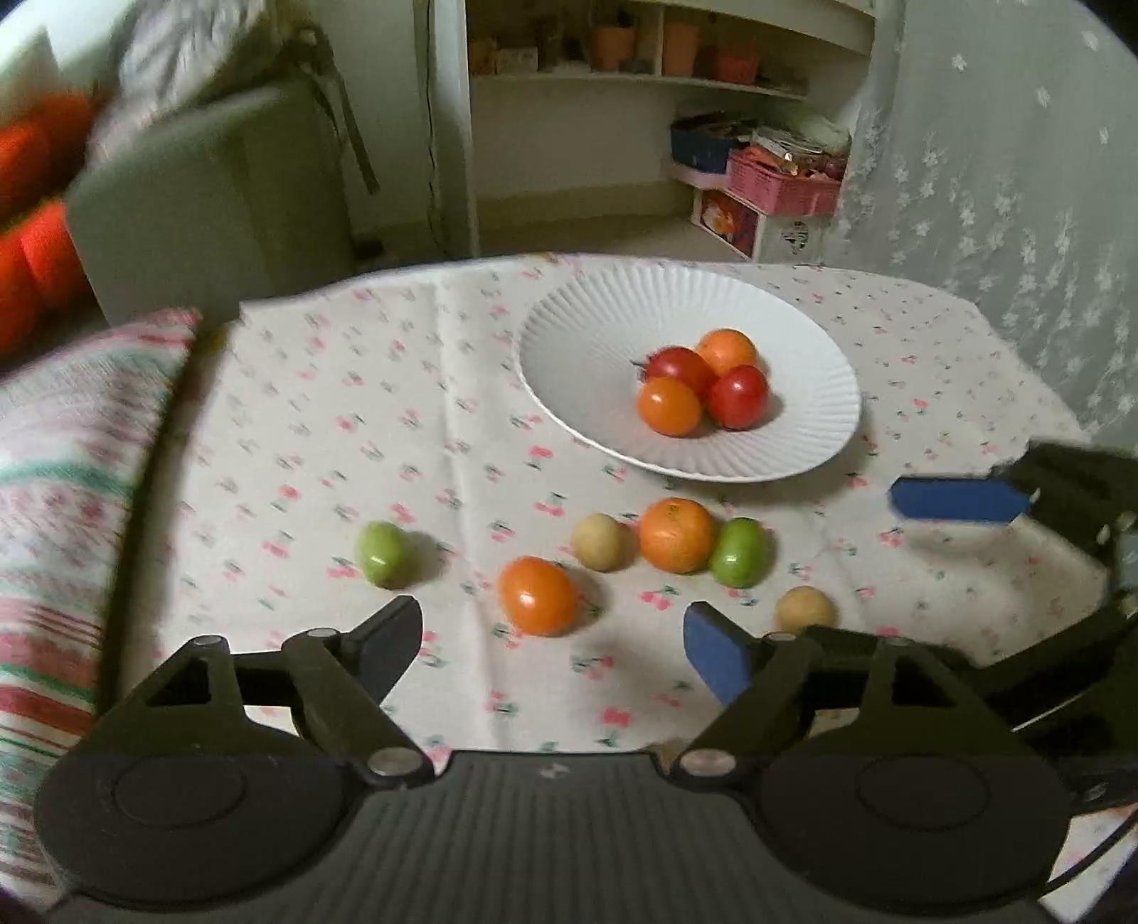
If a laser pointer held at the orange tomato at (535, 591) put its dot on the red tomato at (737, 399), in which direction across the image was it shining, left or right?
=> Right.
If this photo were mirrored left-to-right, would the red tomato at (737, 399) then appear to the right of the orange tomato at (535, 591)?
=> No.
